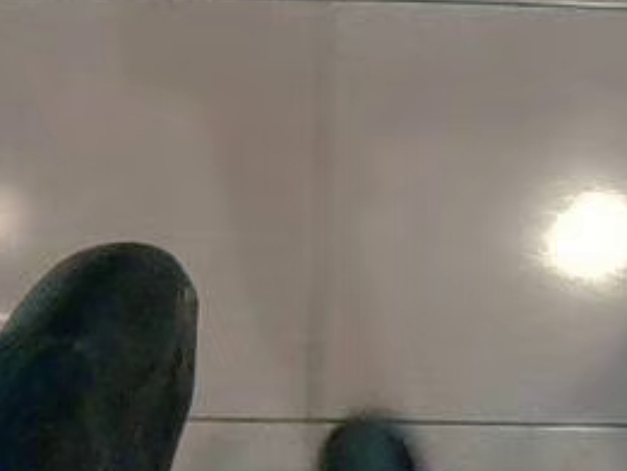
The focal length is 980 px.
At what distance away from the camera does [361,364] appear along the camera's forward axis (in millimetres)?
660

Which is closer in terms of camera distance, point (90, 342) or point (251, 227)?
point (90, 342)

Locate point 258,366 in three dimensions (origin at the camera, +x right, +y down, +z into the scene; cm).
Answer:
(-3.5, 8.8, 66.7)

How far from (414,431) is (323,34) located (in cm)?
27.6

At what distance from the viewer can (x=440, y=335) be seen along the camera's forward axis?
0.66m

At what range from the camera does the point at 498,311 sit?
0.65 m

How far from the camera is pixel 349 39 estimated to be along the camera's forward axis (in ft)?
2.22

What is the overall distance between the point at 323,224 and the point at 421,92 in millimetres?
112

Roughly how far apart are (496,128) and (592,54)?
85 millimetres

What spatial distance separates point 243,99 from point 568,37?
0.741 ft

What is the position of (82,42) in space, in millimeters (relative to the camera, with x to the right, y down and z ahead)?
(-154, -131, 696)

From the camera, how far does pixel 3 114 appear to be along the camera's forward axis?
70.0 centimetres

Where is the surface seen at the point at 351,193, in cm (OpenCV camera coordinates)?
(2.7, -2.8, 66.8)

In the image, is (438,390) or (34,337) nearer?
(34,337)

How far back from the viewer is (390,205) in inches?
26.18

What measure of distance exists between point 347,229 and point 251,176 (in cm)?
7.4

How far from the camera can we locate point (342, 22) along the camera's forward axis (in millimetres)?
678

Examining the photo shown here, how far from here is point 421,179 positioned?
66.4cm

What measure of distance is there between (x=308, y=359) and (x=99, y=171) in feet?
0.62

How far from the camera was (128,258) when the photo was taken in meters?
0.10

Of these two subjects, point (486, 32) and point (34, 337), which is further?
point (486, 32)
